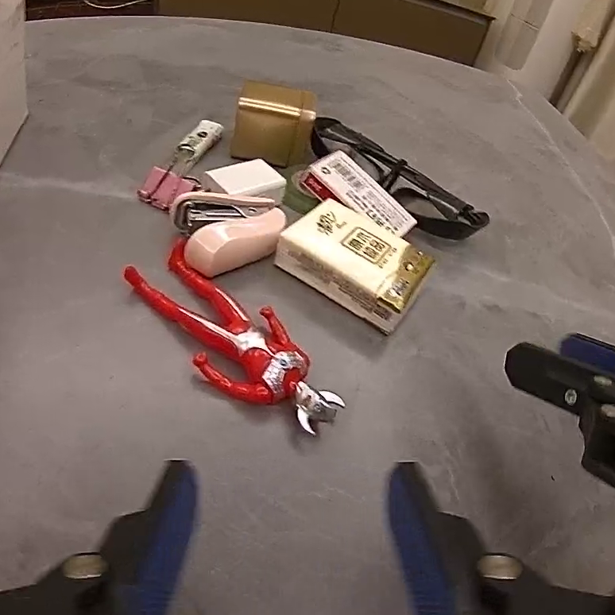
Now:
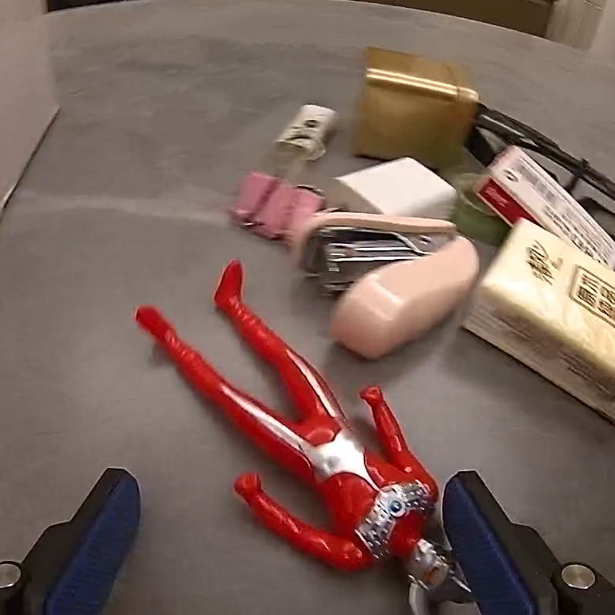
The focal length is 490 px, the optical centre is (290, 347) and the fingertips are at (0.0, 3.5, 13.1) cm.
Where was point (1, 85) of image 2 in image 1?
out of view
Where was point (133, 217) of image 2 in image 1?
[77, 193]
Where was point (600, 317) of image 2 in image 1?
[362, 256]
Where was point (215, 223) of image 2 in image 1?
[130, 199]
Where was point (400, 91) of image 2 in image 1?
[260, 113]
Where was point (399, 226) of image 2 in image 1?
[235, 201]
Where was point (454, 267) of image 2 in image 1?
[266, 225]
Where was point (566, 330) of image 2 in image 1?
[333, 263]
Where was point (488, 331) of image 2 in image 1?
[287, 265]
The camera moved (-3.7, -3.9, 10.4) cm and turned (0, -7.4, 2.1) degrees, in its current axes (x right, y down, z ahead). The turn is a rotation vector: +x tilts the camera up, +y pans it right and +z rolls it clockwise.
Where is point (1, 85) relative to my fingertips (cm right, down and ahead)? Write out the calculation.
In image 1: out of view, so can't triangulate
Depth ~ 16.2 cm
Right of the camera ~ -12.5 cm
Down from the camera ~ -11.4 cm
From the fingertips = (right, down, depth) - fingertips = (-12.5, -11.4, 16.2) - (0.0, 3.5, 13.1) = (-12.5, -14.9, 3.1) cm
Would the fingertips close on that exact spot? no
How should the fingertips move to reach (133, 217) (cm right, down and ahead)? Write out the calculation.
In image 1: (77, 193)
Lens distortion: too large to triangulate
Depth ~ 19.1 cm
Right of the camera ~ -6.6 cm
Down from the camera ~ -5.4 cm
From the fingertips = (right, down, depth) - fingertips = (-6.6, -5.4, 19.1) - (0.0, 3.5, 13.1) = (-6.6, -8.9, 6.0) cm
Would the fingertips close on that exact spot? no
